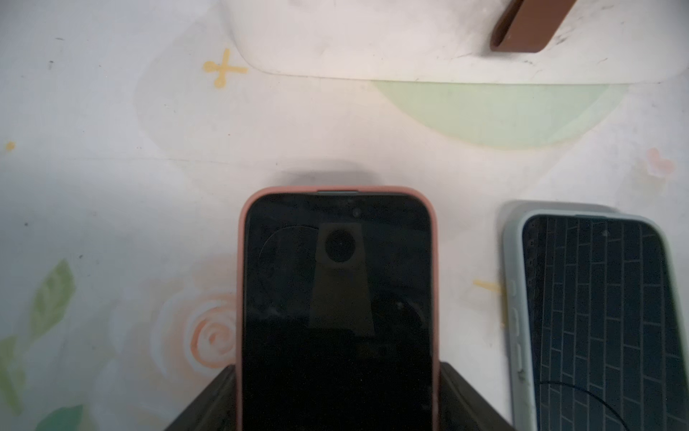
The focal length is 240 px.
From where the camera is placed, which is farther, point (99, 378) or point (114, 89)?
point (114, 89)

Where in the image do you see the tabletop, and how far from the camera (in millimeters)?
(111, 187), 118 millimeters

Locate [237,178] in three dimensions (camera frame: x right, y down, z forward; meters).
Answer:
(-0.050, -0.025, 0.121)

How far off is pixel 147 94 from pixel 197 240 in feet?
0.263

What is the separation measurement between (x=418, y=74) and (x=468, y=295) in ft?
0.359

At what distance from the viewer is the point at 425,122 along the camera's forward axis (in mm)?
131

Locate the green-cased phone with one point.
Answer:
(596, 316)

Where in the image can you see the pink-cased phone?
[338,299]

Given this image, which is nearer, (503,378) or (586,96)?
(503,378)

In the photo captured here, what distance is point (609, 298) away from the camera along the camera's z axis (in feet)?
0.366

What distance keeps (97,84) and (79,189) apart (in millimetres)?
55

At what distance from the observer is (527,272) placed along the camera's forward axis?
112 millimetres

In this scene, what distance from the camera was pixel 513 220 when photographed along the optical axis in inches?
4.79

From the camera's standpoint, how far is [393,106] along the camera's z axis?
13.2 cm

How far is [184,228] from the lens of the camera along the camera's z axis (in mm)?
116

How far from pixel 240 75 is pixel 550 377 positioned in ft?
0.663

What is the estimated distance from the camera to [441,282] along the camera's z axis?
4.58 inches

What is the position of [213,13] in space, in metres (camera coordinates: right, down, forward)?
(-0.070, -0.117, 0.139)

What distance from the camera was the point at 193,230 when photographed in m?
0.116
